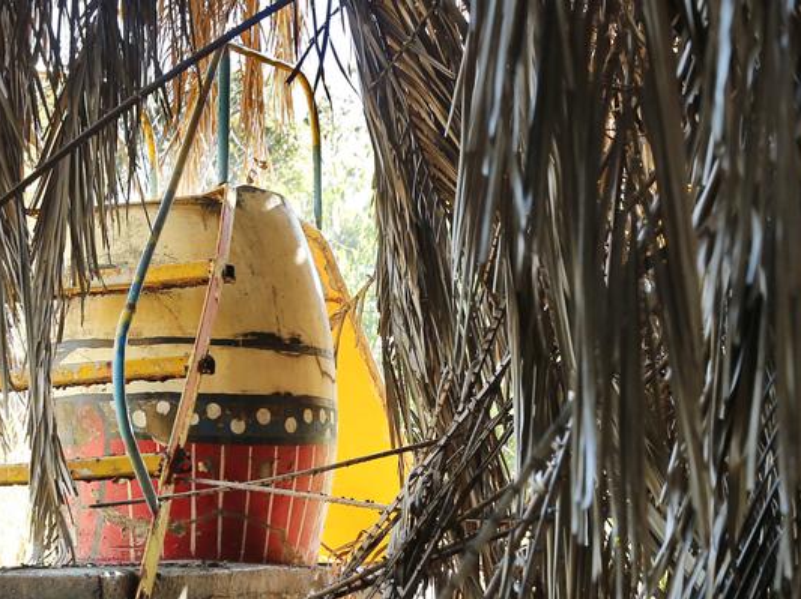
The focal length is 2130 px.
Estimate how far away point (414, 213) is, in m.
3.66
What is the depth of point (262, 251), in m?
4.33
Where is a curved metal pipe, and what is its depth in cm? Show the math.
Pixel: (136, 293)
Opposite edges: (146, 505), (224, 53)
Span in the image = sqrt((224 - 146)^2 + (505 - 53)^2) = 459 px
Actual span ≈ 80.0 cm
Depth = focal length * actual span / span in the image = 2130 * 80.0 / 459 = 371.2 cm
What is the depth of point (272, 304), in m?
4.30
